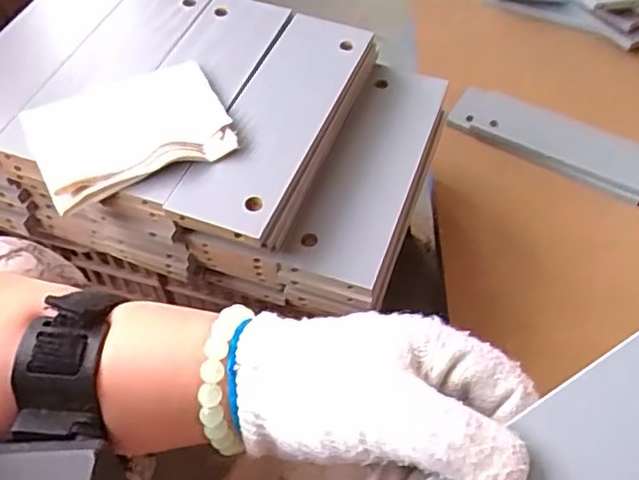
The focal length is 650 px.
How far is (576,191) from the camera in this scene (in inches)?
32.33

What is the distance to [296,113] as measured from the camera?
640 millimetres

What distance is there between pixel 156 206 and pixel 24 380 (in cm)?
25.6

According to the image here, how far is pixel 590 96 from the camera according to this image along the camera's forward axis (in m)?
1.085

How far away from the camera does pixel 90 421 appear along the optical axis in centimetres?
27.7

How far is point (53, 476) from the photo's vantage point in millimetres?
255

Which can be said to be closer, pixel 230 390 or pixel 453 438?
pixel 453 438

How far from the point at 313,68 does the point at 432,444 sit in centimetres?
48.1

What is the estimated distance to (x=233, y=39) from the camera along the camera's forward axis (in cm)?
67.9

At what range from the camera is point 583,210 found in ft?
2.599

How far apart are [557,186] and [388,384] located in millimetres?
656

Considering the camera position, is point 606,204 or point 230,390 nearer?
point 230,390

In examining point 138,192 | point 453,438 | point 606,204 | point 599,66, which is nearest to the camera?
point 453,438

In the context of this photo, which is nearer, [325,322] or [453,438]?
[453,438]

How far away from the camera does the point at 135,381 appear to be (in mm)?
268

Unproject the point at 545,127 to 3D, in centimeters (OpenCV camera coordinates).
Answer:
(30.4, -15.1, 86.0)

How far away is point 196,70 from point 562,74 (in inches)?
28.86

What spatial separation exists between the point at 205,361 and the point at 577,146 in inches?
28.21

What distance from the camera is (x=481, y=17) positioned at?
3.414 ft

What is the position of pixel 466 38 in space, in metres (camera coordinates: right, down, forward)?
(0.250, -0.342, 1.089)

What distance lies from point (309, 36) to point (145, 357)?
0.454 meters

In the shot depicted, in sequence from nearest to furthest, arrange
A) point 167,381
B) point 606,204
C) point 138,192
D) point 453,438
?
point 453,438 → point 167,381 → point 138,192 → point 606,204

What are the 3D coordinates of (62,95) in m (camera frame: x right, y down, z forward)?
(-0.229, -0.129, 0.583)
